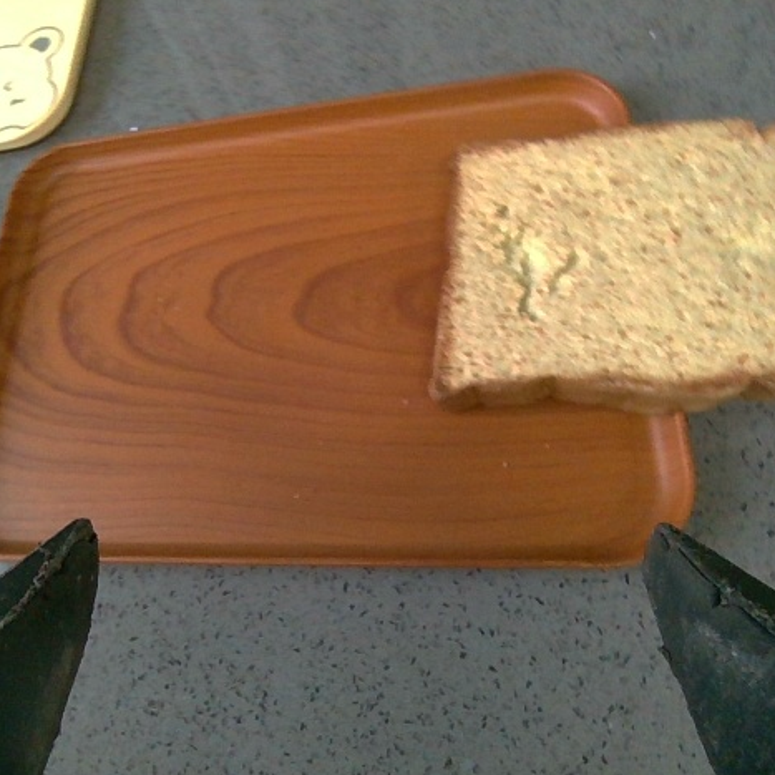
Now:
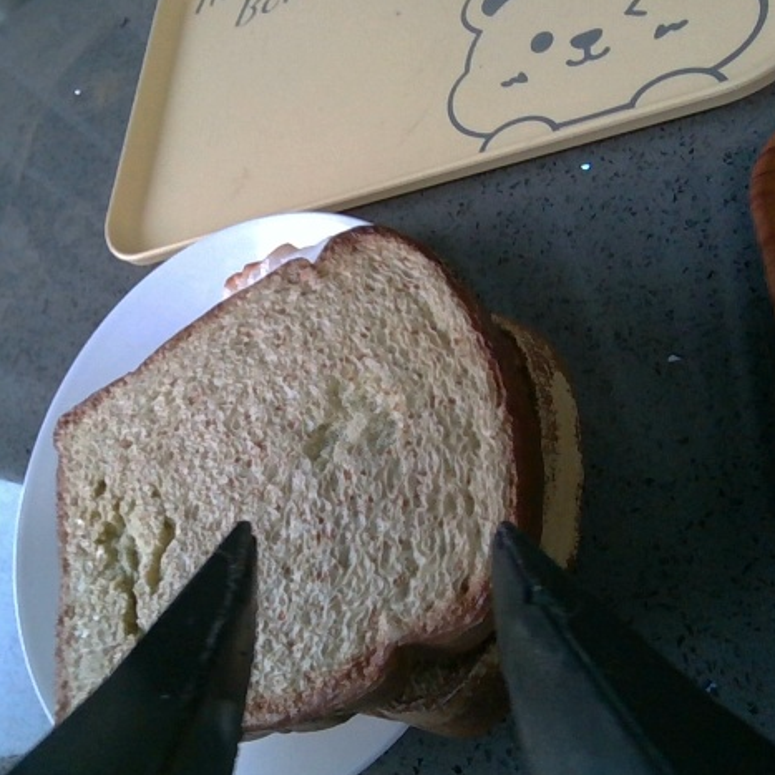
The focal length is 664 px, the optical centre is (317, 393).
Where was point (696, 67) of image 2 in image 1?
[18, 125]
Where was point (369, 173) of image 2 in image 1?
out of view
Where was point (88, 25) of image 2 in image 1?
out of view
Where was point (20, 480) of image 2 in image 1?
out of view
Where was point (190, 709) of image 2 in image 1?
on the gripper
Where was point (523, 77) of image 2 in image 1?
out of view
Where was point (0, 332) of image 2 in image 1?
out of view
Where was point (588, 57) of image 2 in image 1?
out of view
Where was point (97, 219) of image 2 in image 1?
out of view
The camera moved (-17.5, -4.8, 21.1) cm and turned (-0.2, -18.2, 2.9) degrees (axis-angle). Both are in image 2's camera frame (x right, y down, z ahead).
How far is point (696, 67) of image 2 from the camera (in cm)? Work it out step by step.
In image 1: (18, 125)
Lens distortion: small
Without the rotation = (18, 125) rotated by (0.2, 18.2, -2.9) degrees = (235, 155)
Parallax in x = 235 - 696 = -461 px
Pixels from centre = 235 - 317 = -82 px
Depth = (focal length × move right - pixels from centre × move ahead) / parallax = (664 × (-17.5) - (-82) × 21.1) / (-461) = (-11620 - (-1730.2)) / (-461) = -9889.8 / (-461) = 21.5 cm
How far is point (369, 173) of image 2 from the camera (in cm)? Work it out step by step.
In image 1: out of view, so can't triangulate
Estimated depth ≈ 27.0 cm
